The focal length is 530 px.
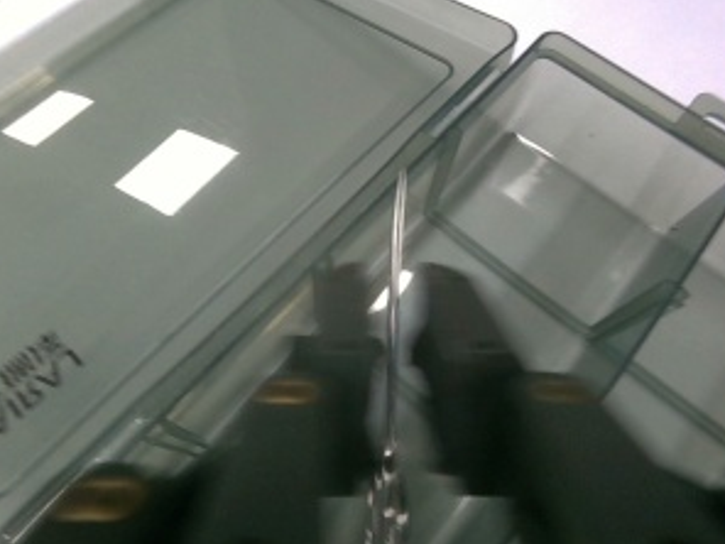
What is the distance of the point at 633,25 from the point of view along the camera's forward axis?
0.691 feet

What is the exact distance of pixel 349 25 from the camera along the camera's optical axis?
0.20 meters

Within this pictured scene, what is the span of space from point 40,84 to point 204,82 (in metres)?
0.06

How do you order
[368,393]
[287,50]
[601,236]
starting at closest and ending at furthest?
[368,393]
[601,236]
[287,50]

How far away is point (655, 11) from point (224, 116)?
17.4cm

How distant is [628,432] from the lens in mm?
63

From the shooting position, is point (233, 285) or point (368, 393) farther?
point (233, 285)

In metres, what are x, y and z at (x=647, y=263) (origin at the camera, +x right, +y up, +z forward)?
(0.089, 0.003, 0.170)

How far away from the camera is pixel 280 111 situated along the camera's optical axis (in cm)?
18.3

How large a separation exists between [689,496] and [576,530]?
0.01 m

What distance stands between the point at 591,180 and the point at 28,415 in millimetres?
186

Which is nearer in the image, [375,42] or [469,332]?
[469,332]

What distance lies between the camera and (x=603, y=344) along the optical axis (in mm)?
158

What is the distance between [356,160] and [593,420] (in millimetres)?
129

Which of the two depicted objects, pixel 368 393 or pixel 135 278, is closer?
pixel 368 393

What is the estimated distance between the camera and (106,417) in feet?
0.46

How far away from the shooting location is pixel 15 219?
0.528ft

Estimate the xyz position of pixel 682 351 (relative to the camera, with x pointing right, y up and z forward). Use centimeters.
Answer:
(9.3, -2.3, 15.9)

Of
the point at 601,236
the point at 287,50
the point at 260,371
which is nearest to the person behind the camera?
the point at 260,371

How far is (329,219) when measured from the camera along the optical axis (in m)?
0.17

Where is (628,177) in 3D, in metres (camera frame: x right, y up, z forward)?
(0.089, 0.032, 0.182)

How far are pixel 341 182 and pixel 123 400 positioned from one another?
0.09 m

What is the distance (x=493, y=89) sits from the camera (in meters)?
0.14
